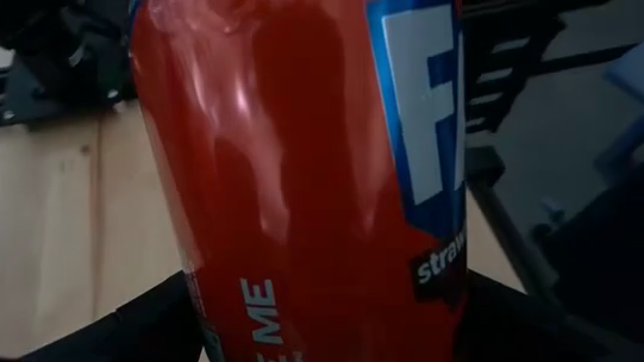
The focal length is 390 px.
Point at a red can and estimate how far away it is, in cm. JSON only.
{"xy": [302, 95], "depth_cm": 6.1}
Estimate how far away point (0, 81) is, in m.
0.430
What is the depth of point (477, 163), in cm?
34.4
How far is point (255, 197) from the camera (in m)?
0.066
